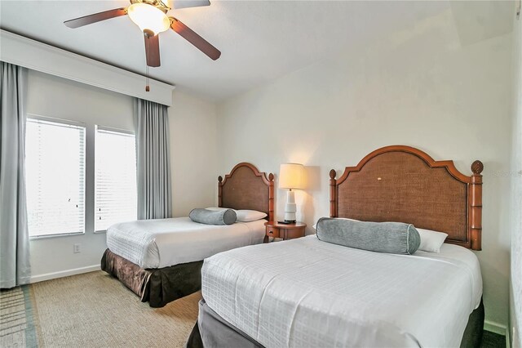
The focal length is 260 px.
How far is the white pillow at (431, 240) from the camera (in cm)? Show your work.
Edges: (419, 235), (447, 235)
Real size: about 22.4 cm
Apparent size = 447 - 419 = 28 px
Depth = focal length * real size / apparent size = 260 * 22.4 / 28 = 208.0 cm
